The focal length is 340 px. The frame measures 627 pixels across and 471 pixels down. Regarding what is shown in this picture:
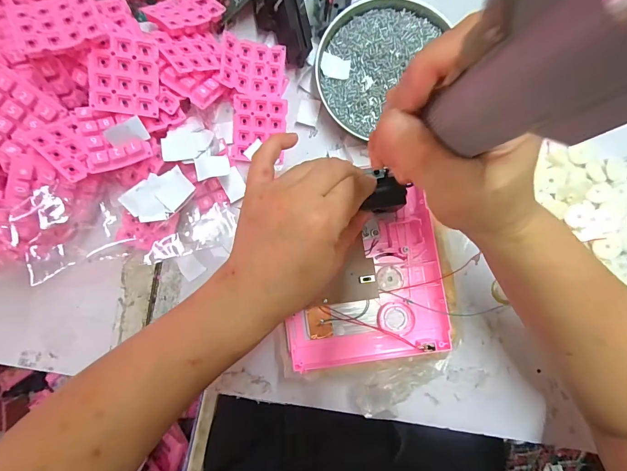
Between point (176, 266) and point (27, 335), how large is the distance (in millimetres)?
149

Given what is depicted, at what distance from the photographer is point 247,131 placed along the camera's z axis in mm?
328

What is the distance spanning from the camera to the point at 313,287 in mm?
228

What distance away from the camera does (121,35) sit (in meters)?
0.28

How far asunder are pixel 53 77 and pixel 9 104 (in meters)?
0.04

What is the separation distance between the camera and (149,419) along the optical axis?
21.4 centimetres

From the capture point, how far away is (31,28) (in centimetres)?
25.2

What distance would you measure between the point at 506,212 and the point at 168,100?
0.904 feet

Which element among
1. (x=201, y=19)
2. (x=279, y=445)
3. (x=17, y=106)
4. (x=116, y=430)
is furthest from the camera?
(x=279, y=445)

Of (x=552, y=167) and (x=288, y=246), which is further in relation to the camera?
(x=552, y=167)

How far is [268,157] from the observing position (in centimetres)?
24.5

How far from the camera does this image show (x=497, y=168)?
0.531ft

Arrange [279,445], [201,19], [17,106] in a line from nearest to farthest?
[17,106] → [201,19] → [279,445]

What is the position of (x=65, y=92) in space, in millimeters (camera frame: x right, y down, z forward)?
(-207, -119, 288)

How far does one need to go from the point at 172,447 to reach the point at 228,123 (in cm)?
84.2

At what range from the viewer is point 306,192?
8.58 inches

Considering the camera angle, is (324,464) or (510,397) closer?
(510,397)

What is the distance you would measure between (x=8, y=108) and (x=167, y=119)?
11.0cm

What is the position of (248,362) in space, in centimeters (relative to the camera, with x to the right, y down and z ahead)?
(-6.3, 12.3, 33.0)

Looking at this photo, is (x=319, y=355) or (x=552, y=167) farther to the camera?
(x=552, y=167)

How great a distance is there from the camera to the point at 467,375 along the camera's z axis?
0.33 meters

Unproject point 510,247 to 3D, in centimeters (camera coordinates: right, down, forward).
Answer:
(11.6, 0.7, 20.1)

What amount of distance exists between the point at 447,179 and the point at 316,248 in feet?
0.29
